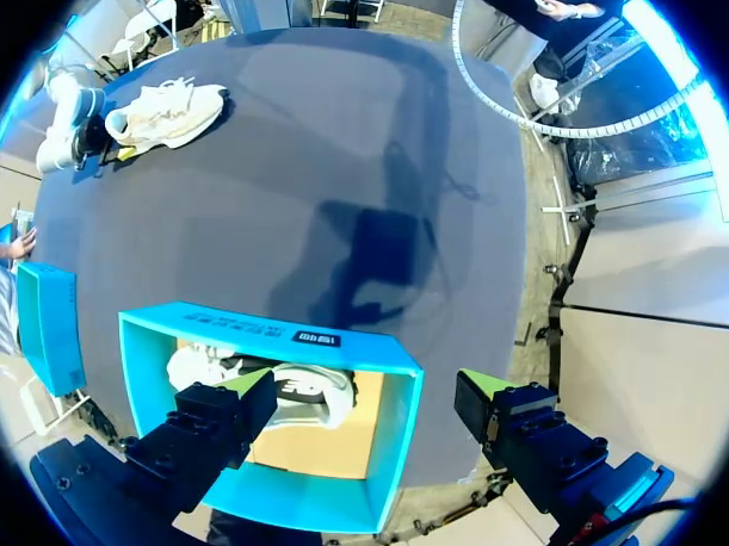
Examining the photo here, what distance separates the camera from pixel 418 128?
382mm

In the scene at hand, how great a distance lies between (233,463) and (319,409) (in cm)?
26.6

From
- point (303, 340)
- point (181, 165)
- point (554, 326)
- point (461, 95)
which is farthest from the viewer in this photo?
point (554, 326)

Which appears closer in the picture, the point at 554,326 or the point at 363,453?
the point at 363,453

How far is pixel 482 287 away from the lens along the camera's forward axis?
387 millimetres

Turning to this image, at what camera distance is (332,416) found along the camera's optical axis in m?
0.26

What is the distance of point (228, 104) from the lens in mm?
350

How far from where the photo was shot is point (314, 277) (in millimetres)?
363

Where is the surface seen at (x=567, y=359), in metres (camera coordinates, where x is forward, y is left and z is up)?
(1.098, -1.233, -0.520)

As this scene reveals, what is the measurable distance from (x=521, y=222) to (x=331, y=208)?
0.34m

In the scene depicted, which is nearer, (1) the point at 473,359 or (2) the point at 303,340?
(2) the point at 303,340

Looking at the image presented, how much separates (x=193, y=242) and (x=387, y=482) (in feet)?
1.51

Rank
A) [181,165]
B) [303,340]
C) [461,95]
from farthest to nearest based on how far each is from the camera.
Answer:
[461,95]
[181,165]
[303,340]

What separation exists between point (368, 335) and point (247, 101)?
18.38 inches

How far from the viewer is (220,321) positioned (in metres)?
0.28

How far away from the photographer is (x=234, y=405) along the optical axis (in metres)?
0.06

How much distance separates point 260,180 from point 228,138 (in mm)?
117

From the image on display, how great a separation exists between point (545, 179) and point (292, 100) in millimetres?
1667

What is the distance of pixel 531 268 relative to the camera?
4.115 feet

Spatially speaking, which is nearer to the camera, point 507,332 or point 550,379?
point 507,332

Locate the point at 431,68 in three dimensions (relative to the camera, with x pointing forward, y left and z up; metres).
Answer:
(0.388, -0.138, 0.432)

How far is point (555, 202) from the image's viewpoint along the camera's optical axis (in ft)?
4.25

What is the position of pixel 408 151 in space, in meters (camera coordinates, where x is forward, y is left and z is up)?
(0.379, -0.072, 0.201)
